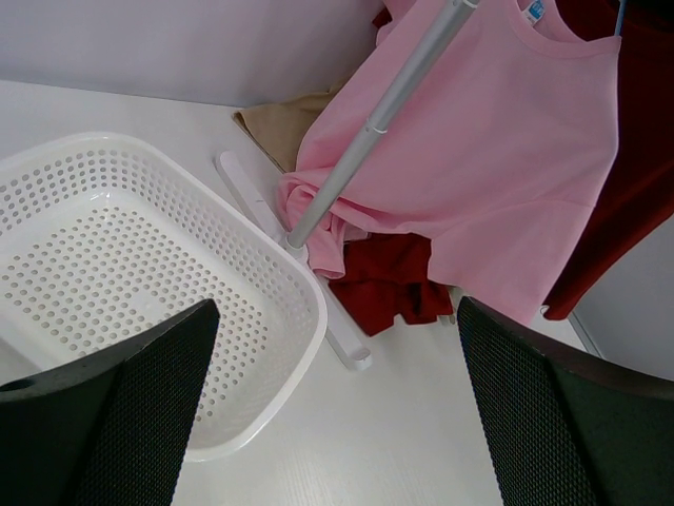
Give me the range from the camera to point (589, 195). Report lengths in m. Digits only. 0.348
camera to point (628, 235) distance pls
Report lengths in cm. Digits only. 44.5
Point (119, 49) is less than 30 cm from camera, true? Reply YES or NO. NO.
